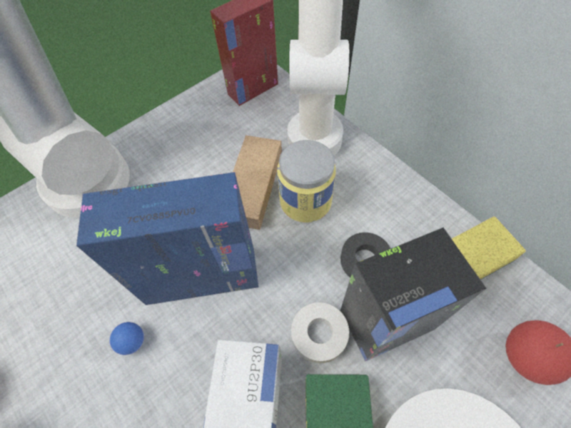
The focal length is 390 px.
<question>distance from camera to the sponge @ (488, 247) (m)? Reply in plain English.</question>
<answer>Looks like 0.521 m.</answer>
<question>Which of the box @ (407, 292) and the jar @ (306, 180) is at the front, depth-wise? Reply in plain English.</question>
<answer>The box is closer to the camera.</answer>
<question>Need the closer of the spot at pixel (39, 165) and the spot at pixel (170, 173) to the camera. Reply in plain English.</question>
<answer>I'd say the spot at pixel (39, 165).</answer>
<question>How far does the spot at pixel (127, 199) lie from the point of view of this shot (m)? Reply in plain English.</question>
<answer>Approximately 0.386 m.</answer>
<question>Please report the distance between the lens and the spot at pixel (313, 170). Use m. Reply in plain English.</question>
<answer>Roughly 0.503 m.</answer>
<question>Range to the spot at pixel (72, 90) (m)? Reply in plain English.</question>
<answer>About 2.007 m from the camera.</answer>
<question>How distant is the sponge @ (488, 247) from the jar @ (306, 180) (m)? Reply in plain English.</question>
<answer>Around 0.260 m, point to point.</answer>
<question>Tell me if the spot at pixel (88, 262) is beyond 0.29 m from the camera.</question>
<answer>Yes</answer>
